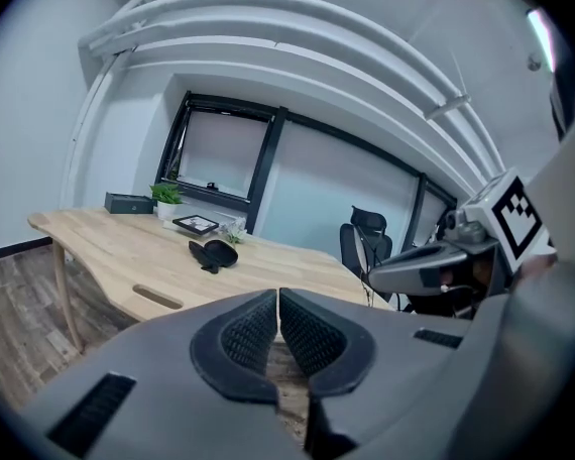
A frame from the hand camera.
Say the depth of the spot at column 276, row 96. In m, please.
=> Around 0.93 m.
Say the depth of the spot at column 238, row 197. In m, please.
=> Around 1.27 m.
Say the depth of the spot at column 198, row 108. In m, please.
=> Around 0.99 m.
Say the depth of the spot at column 394, row 214. In m, please.
=> Around 1.51 m.
Say the depth of the spot at column 296, row 226. In m, please.
=> Around 1.38 m.
Say the depth of the spot at column 157, row 163. In m, please.
=> Around 0.97 m.
